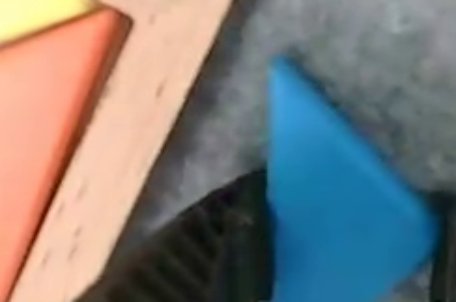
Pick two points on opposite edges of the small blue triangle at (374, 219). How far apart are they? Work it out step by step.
Real span: about 2.3 cm
Opposite edges: (271, 219), (435, 220)
Span in pixels = sqrt((435 - 271)^2 + (220 - 219)^2) = 164 px
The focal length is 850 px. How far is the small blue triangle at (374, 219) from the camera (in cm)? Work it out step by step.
Depth = focal length * real span / span in pixels = 850 * 2.3 / 164 = 11.9 cm
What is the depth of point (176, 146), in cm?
11.9
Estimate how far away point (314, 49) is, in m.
0.116
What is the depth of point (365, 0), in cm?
11.4
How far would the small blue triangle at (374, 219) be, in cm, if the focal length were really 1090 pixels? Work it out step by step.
Depth = focal length * real span / span in pixels = 1090 * 2.3 / 164 = 15.3 cm
